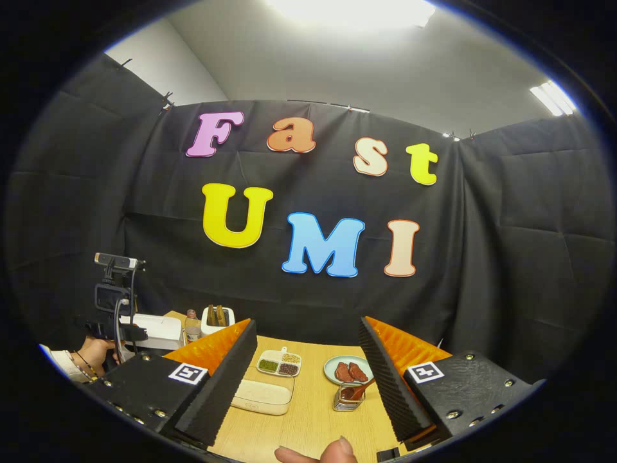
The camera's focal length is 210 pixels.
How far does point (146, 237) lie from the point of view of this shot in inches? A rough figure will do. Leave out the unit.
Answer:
31
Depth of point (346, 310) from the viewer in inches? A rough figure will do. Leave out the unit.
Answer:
34
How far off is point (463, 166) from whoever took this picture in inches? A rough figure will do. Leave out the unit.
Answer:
35
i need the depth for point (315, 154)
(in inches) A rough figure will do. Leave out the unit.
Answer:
35
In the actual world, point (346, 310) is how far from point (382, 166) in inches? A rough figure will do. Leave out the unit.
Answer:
32
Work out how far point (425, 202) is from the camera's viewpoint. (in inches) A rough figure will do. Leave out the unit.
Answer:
36
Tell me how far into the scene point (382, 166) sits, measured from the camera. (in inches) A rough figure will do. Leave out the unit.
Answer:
37
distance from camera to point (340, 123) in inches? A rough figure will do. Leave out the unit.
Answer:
37
